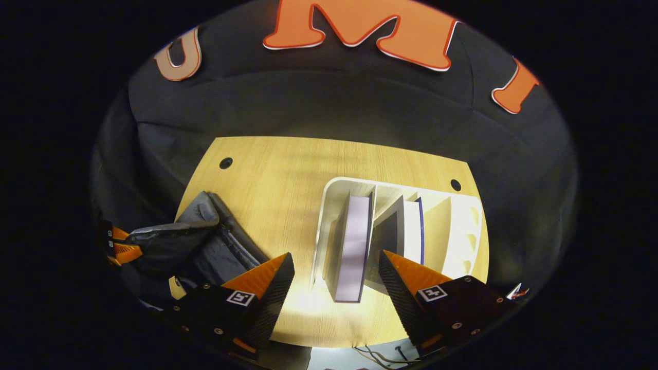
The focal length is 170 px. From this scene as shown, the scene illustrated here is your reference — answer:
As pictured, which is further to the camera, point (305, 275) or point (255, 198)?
point (255, 198)

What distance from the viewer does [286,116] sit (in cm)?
44.0

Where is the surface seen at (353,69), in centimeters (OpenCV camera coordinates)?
(4.5, -27.5, 24.4)

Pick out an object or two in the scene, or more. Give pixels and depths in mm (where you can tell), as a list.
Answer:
- pale-covered book (351, 246): 186 mm
- bookshelf (333, 190): 294 mm
- worktop (277, 174): 487 mm
- schoolbag (190, 241)

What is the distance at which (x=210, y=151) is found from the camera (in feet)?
1.777

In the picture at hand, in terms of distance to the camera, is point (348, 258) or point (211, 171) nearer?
point (348, 258)

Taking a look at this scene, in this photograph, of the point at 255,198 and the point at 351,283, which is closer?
the point at 351,283

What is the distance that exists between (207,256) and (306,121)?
52.5 centimetres

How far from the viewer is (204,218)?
0.355 m

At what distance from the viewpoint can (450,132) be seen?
1.247 feet

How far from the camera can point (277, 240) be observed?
0.387 metres

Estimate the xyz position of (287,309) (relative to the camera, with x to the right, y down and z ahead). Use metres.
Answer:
(-0.107, 0.331, 0.293)

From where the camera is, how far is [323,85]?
11.97 inches

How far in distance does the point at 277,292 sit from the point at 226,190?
477 mm

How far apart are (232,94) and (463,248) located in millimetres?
702

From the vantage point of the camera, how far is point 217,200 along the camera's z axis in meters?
0.410

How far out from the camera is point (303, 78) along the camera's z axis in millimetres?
282

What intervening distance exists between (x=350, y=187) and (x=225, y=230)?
1.110 feet
